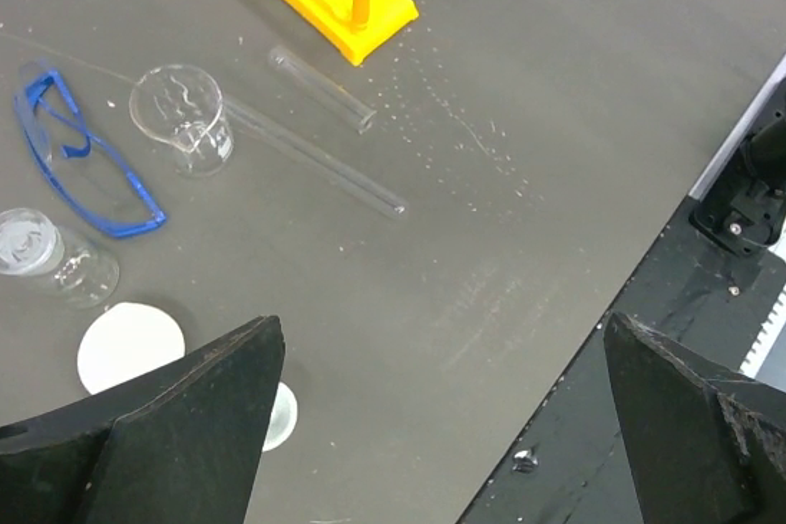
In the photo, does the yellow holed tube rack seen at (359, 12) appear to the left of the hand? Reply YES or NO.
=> YES.
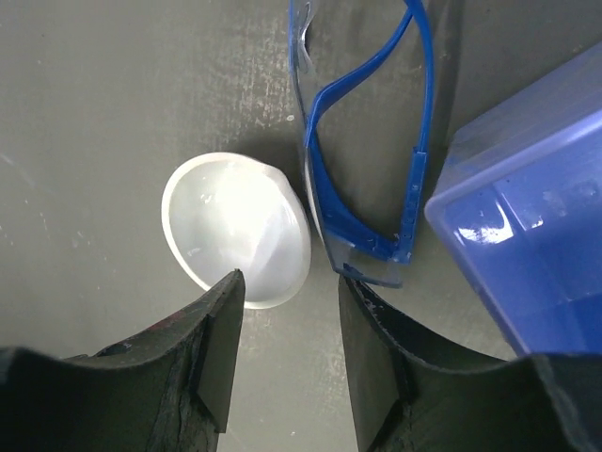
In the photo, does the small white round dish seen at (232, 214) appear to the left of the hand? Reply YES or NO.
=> YES.
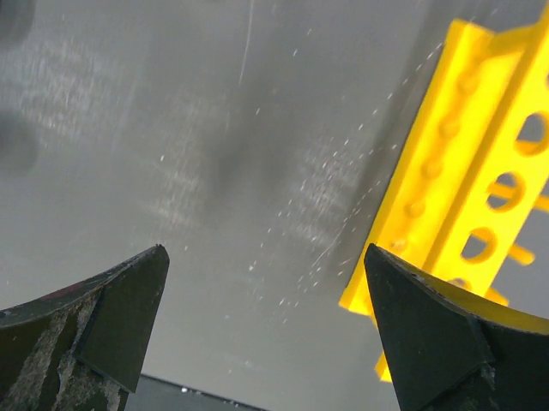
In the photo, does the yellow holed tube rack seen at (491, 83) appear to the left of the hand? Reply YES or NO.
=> NO.
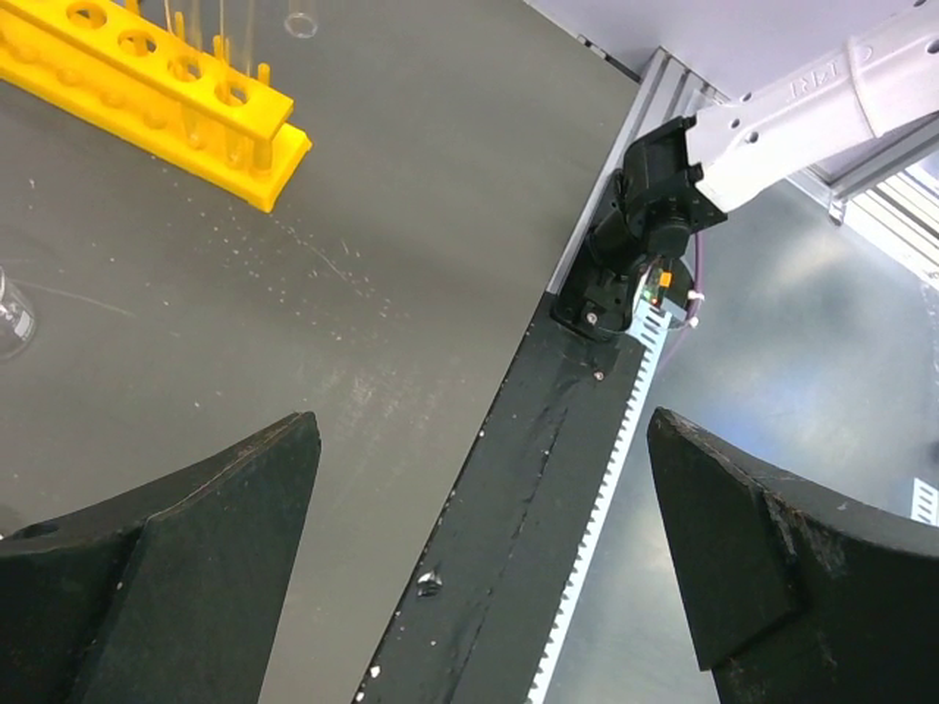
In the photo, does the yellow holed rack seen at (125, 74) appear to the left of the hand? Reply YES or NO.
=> YES.
